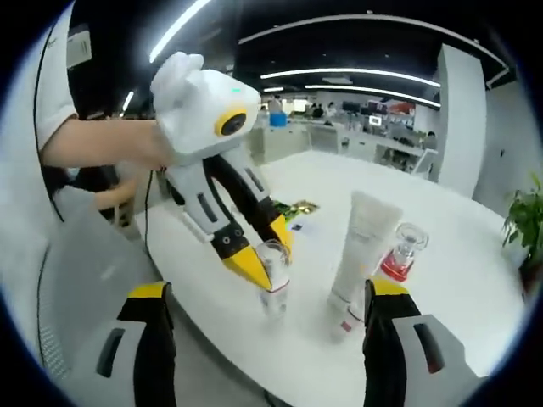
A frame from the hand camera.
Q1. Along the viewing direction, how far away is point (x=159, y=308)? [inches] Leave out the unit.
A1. 2.6

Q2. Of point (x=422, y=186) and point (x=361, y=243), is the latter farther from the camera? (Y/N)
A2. N.

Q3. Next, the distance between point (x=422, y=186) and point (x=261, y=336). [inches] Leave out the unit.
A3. 38.3

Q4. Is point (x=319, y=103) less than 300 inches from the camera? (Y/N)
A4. Y.

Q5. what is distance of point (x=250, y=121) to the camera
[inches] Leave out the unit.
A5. 5.0

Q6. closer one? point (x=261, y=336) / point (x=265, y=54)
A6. point (x=261, y=336)

